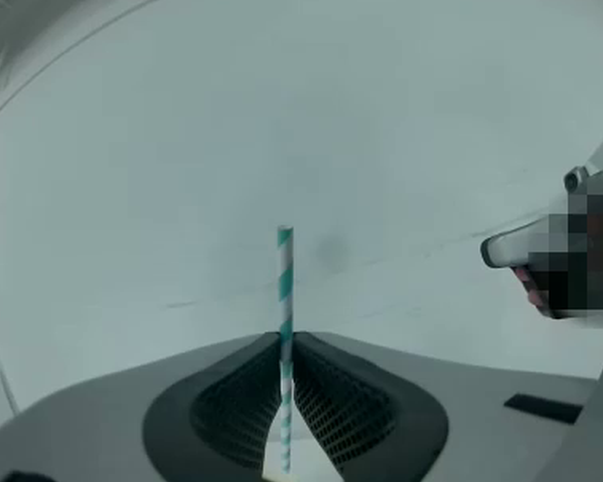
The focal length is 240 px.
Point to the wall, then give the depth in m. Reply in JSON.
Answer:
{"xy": [442, 114], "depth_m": 0.508}

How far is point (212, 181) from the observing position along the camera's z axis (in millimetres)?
527

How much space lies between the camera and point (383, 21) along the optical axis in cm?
51.3

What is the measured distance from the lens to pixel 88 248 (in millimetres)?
539

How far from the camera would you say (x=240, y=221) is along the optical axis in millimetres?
524

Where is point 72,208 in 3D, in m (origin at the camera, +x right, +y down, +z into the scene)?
(-0.689, -0.085, 0.543)

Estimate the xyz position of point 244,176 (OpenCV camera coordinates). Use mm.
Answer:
(-129, -147, 525)

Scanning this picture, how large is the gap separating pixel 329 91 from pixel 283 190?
274mm

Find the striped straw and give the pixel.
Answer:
[286,281]

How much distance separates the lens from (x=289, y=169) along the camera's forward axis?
52.1cm

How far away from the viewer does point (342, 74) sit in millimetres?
518

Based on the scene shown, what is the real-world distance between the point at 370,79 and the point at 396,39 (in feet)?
0.569

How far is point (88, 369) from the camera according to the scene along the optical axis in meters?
0.535

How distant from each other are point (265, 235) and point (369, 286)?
24.9 cm

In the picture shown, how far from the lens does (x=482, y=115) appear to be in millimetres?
503

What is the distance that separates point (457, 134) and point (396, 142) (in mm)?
166
